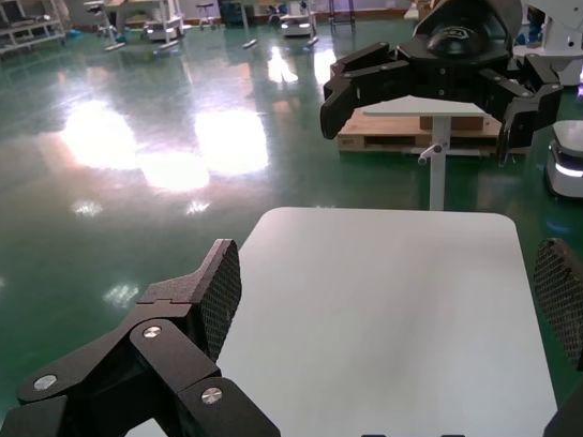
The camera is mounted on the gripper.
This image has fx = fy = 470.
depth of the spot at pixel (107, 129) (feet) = 12
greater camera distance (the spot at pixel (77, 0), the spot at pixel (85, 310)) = spot at pixel (77, 0)
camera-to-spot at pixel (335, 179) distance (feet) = 10
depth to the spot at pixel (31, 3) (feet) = 20
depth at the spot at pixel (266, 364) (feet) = 2
